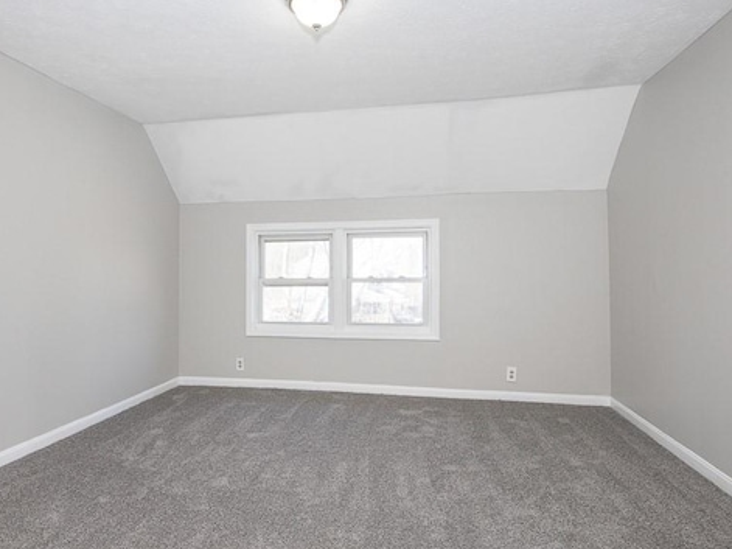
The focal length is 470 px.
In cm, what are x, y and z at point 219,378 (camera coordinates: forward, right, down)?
(464, -149, 105)

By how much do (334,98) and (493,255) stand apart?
2.00 metres

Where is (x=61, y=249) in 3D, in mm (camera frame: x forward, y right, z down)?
(3086, -2116, -173)

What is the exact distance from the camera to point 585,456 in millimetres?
3023

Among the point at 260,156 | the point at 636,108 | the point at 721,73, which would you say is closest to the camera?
the point at 721,73

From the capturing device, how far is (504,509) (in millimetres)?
2327

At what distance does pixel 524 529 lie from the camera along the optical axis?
84.5 inches

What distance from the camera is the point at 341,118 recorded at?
388cm

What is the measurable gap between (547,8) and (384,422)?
2874 mm

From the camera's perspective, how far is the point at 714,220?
8.66ft

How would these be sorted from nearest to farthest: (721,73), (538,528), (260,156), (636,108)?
(538,528) < (721,73) < (636,108) < (260,156)

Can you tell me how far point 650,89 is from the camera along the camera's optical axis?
11.0 ft

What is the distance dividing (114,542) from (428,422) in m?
2.33

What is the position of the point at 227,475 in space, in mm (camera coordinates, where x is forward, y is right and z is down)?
(2614, -794, 1140)

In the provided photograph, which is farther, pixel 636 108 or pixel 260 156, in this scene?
pixel 260 156

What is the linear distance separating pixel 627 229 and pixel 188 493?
359cm

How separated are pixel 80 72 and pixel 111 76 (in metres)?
0.18

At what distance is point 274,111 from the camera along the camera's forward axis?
149 inches

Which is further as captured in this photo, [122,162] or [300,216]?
[300,216]

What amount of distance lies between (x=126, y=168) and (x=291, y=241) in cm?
167

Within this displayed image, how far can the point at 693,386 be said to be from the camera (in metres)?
2.86

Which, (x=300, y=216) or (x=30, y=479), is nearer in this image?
(x=30, y=479)

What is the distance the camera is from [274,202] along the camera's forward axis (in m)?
4.62
